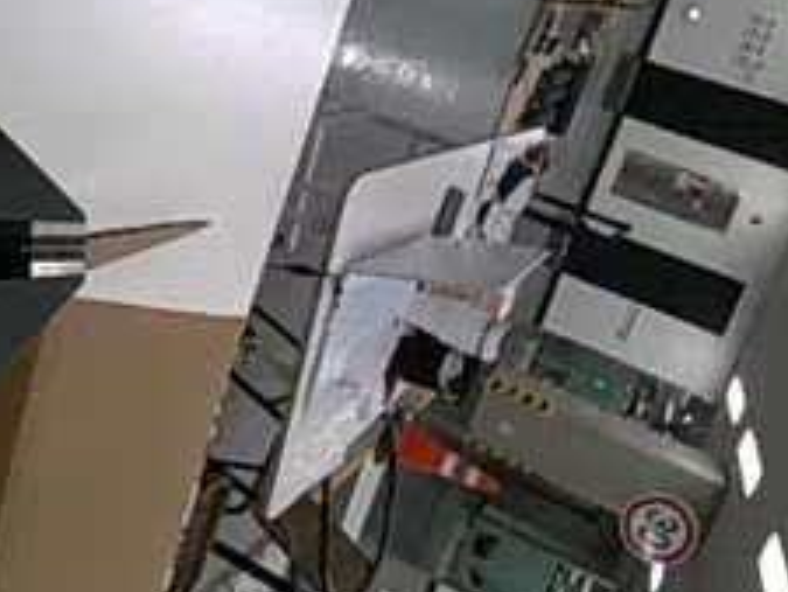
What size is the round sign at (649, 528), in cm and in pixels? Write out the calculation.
Actual span ≈ 45.3 cm
Edge pixels: (621, 528), (698, 528)
Span in the image = 698 − 621 = 77 px
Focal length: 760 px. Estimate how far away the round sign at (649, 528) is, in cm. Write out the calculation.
Depth = focal length × actual span / span in the image = 760 × 45.3 / 77 = 447.1 cm
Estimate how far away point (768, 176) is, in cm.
934.4
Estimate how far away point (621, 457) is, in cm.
781.6
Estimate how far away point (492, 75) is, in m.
4.02
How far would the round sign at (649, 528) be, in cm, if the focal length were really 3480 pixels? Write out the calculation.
Depth = focal length × actual span / span in the image = 3480 × 45.3 / 77 = 2047.3 cm
